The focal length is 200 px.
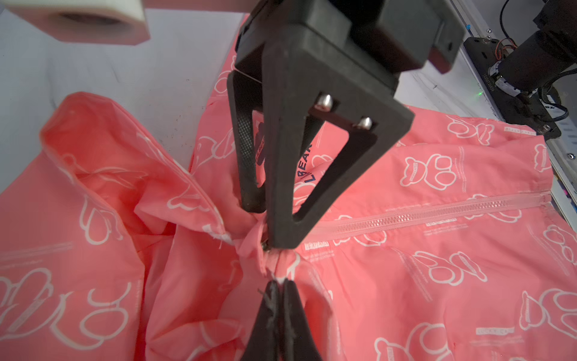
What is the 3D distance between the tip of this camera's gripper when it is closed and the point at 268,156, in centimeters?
6.0

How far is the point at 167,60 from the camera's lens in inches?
10.67

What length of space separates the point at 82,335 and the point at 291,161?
15.9cm

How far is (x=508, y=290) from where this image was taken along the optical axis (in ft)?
0.572

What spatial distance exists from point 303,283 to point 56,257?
6.20 inches

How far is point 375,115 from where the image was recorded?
3.24 inches

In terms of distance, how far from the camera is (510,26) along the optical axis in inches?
16.58

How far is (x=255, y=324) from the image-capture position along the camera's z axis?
6.7 centimetres

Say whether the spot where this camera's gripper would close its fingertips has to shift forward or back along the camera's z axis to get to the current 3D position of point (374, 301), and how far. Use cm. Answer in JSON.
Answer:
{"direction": "forward", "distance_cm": 6.6}

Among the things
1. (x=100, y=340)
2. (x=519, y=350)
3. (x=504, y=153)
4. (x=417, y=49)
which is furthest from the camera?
(x=504, y=153)

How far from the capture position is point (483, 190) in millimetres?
217

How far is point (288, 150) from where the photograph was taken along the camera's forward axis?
81 mm

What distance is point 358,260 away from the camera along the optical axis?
0.174 m

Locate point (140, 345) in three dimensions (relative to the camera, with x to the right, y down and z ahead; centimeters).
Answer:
(-9.6, 10.4, 13.4)

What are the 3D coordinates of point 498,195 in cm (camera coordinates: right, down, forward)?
(23.0, 1.7, 21.8)

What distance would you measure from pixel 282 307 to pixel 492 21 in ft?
2.179

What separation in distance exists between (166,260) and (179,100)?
18.6 cm

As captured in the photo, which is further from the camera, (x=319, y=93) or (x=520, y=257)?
(x=520, y=257)

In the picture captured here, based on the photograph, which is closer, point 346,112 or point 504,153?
point 346,112

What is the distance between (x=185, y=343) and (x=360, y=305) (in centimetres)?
12.6

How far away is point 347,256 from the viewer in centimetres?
17.5

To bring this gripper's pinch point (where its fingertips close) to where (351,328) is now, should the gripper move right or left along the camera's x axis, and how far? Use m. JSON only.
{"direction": "right", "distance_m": 0.048}

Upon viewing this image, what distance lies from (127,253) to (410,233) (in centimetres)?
23.7

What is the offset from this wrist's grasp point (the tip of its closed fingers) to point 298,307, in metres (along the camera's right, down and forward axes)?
(0.004, -0.005, -0.019)

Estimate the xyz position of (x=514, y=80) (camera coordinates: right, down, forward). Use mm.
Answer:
(376, -150, 330)

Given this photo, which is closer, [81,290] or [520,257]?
[81,290]

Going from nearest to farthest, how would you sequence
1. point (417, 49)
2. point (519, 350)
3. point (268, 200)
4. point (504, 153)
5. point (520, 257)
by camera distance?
point (417, 49)
point (268, 200)
point (519, 350)
point (520, 257)
point (504, 153)
